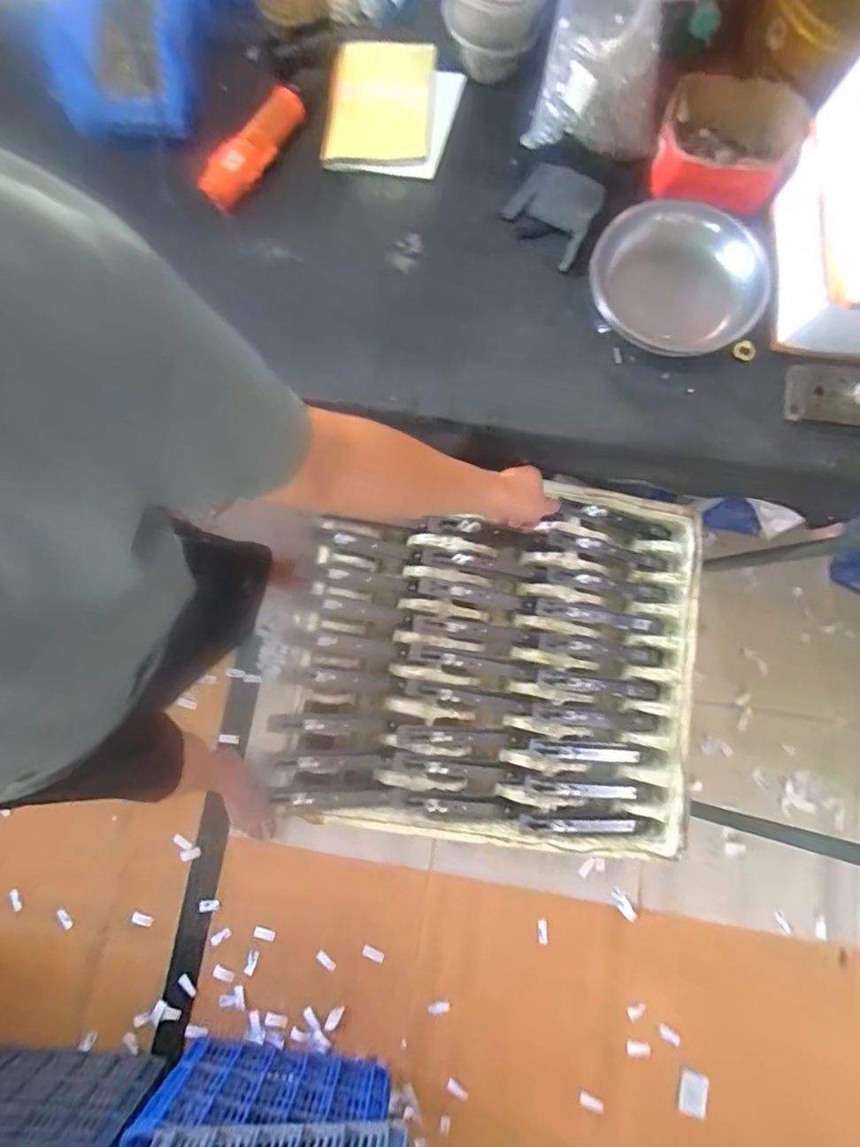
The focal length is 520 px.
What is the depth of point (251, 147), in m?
0.659
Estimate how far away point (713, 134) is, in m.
0.629
